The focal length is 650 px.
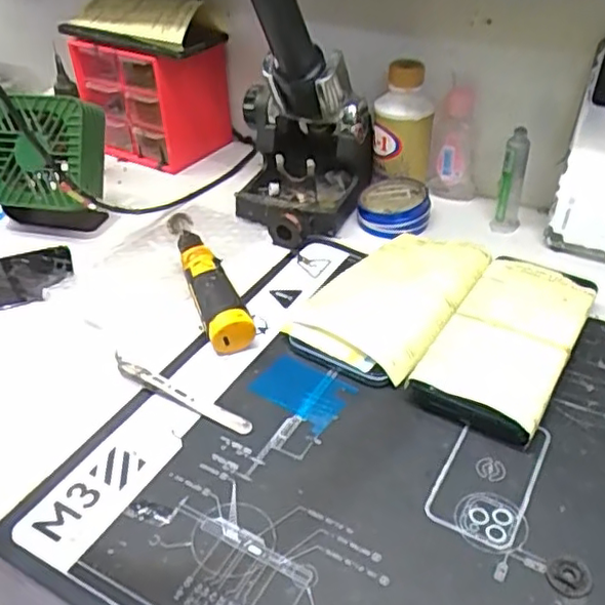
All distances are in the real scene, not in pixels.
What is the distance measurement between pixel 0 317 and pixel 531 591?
399 millimetres

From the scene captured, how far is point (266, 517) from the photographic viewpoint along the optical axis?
341mm

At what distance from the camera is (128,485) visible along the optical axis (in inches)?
14.17

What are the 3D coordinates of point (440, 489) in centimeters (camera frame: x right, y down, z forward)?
(7.4, 10.1, 34.9)

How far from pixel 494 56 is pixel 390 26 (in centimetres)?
19.6

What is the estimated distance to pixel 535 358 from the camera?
39.8cm

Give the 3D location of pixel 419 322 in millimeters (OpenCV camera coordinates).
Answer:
(78, 13, 432)

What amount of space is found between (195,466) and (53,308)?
0.641 feet

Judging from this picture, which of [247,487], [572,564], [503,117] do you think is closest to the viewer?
[572,564]

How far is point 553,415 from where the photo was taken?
389mm

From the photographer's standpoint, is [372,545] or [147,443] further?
[147,443]

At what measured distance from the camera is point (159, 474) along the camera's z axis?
366 millimetres

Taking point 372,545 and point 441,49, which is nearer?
point 372,545

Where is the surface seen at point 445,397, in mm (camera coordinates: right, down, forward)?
(85, 56, 383)

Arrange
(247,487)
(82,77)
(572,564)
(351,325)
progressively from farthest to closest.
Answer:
(82,77), (351,325), (247,487), (572,564)

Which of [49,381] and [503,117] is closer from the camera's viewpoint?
[49,381]

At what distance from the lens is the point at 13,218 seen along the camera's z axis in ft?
1.882

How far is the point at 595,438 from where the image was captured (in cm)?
37.5

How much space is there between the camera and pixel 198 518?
0.342 metres

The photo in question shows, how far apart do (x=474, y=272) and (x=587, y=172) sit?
0.410 ft

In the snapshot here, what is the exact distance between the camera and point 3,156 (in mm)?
534

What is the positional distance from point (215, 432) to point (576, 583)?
20.6cm

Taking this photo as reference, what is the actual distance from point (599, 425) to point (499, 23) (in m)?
0.326
